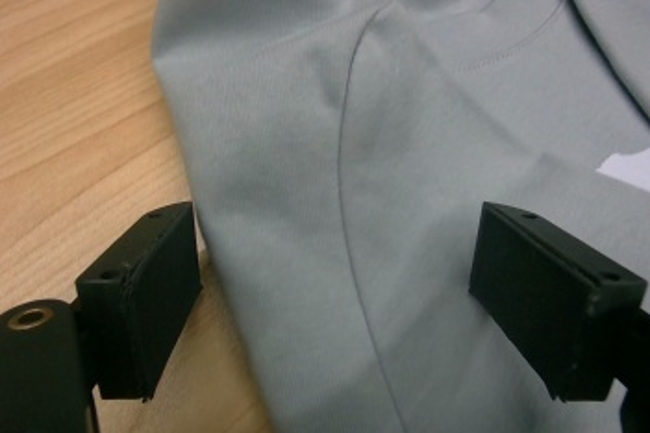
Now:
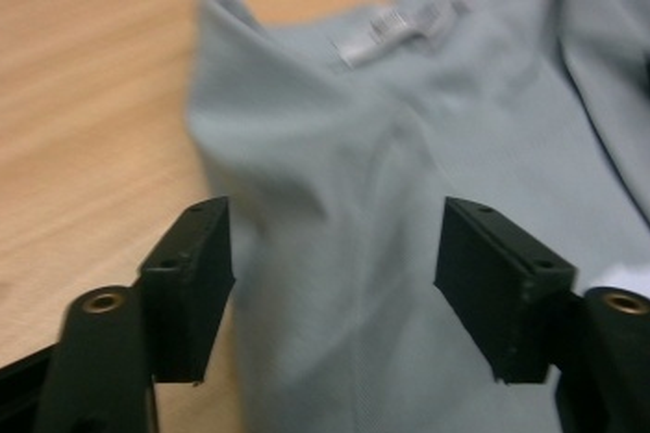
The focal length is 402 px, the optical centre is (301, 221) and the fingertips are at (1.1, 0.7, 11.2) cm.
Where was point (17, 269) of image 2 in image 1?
out of view
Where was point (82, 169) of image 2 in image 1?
[57, 104]
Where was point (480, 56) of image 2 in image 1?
out of view
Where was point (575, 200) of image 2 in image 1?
[567, 96]
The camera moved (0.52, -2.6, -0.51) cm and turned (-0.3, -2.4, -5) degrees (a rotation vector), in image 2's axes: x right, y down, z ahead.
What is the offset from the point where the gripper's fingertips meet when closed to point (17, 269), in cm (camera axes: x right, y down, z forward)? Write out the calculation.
In image 1: out of view, so can't triangulate
Depth ≈ 11.8 cm
Right of the camera = (x − centre x) × depth / focal length = (17 − 301) × 11.8 / 402 = -8.3 cm
Down from the camera = (y − centre y) × depth / focal length = (269 − 221) × 11.8 / 402 = 1.4 cm
From the fingertips = (right, down, depth) − fingertips = (-8.3, 1.4, 11.8) − (1.1, 0.7, 11.2) = (-9.4, 0.7, 0.6) cm
If I closed now, would that point be between the fingertips? no
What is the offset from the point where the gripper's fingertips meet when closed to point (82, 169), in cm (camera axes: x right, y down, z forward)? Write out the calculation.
In image 1: (57, 104)
Lens distortion: small
Without the rotation = (57, 104) rotated by (0.3, 2.4, 5) degrees = (90, 85)
Shift in y = 85 − 169 = -84 px
Pixels from centre = 85 − 221 = -136 px
Depth = (focal length × move down − pixels from centre × move ahead) / shift = (402 × (-2.6) − (-136) × (-0.51)) / (-84) = (-1045.2 − 69.36) / (-84) = -1114.56 / (-84) = 13.3 cm
Right of the camera = (x − centre x) × depth / focal length = (82 − 301) × 13.3 / 402 = -7.2 cm
Down from the camera = (y − centre y) × depth / focal length = (169 − 221) × 13.3 / 402 = -1.7 cm
From the fingertips = (right, down, depth) − fingertips = (-7.2, -1.7, 13.3) − (1.1, 0.7, 11.2) = (-8.3, -2.4, 2.1) cm
If I closed now, would that point be between the fingertips? no
